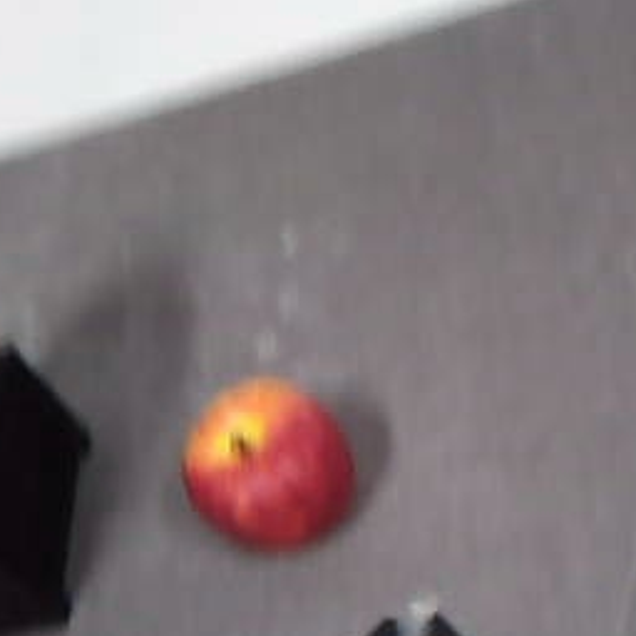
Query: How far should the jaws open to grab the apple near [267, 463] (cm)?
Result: about 7.7 cm
